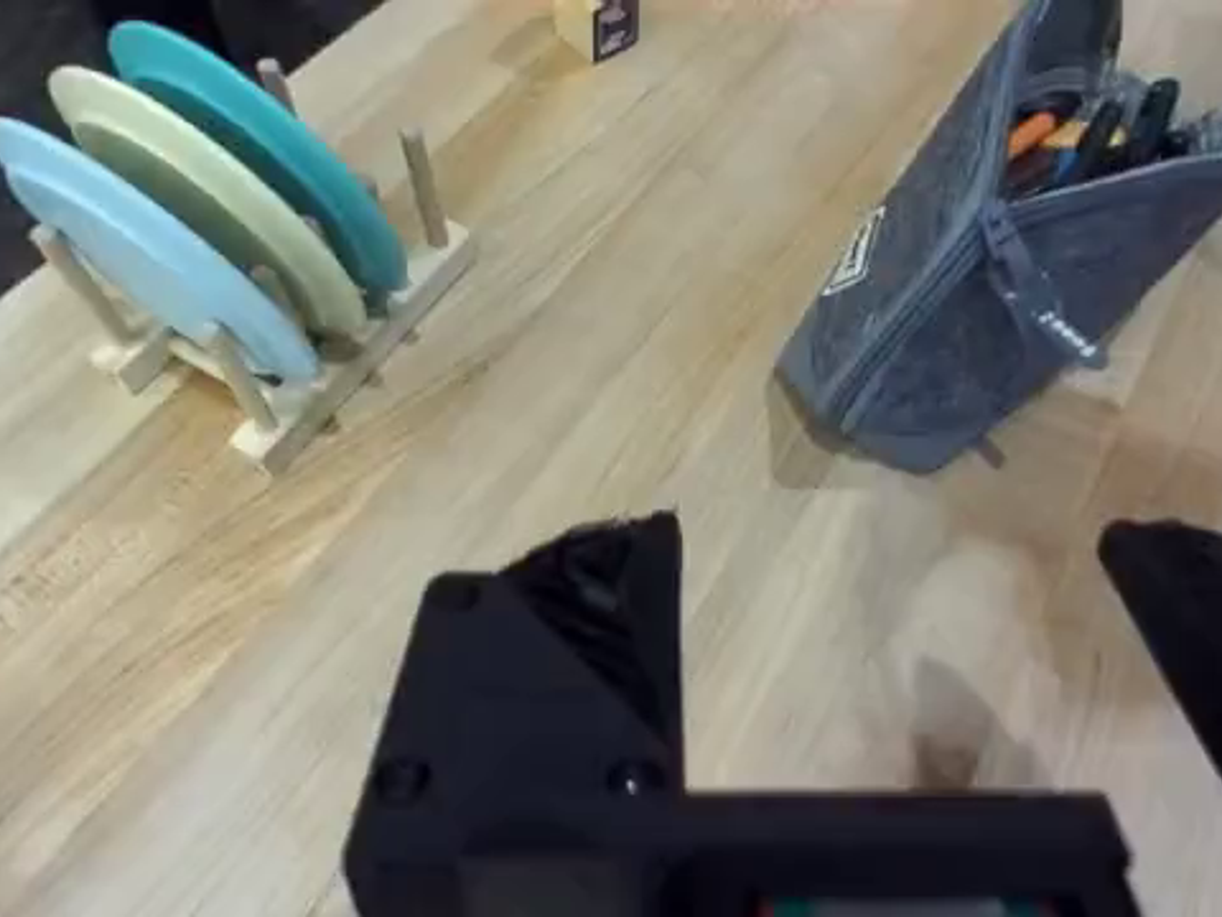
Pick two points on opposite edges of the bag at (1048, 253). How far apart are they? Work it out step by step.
True size ≈ 10.7 cm
Endpoints: (922, 147), (1125, 317)
Apparent size = sqrt((1125 - 922)^2 + (317 - 147)^2) = 265 px
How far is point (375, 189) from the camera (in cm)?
38.6
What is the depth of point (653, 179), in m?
0.43
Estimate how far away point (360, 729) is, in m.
0.30
